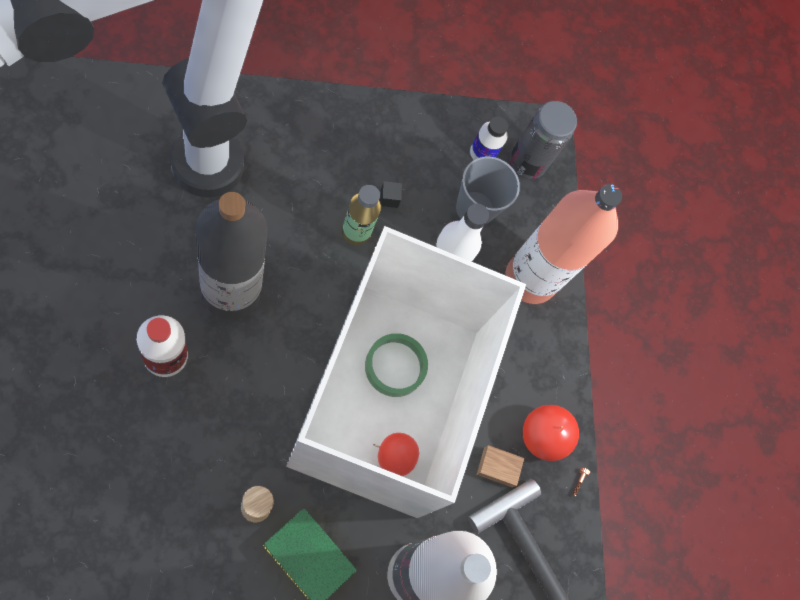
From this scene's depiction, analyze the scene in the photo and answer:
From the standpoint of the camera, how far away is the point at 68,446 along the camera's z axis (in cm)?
120.2

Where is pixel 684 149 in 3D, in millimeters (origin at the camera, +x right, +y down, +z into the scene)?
(795, -421, 2476)

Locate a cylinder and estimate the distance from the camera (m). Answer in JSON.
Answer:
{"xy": [257, 504], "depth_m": 1.147}

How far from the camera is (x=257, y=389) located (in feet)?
4.18

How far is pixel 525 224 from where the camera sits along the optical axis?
143.8 cm

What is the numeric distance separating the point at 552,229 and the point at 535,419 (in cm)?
27.7

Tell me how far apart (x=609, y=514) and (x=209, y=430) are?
1198mm

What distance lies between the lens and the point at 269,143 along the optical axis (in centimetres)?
140.0

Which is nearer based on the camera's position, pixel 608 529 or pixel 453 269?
pixel 453 269

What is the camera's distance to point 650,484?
214.7 centimetres

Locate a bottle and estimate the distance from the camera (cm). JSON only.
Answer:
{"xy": [443, 569], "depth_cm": 98.1}

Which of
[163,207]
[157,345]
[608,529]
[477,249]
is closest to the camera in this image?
[157,345]

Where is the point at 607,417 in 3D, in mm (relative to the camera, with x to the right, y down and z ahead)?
(511, 289, 2182)

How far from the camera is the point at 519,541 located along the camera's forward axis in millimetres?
1253

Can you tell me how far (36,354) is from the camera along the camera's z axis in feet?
4.04

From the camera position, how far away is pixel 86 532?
3.846ft

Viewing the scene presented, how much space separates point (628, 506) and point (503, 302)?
3.609 feet

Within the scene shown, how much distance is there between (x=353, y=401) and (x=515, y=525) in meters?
0.29

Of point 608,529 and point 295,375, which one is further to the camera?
point 608,529
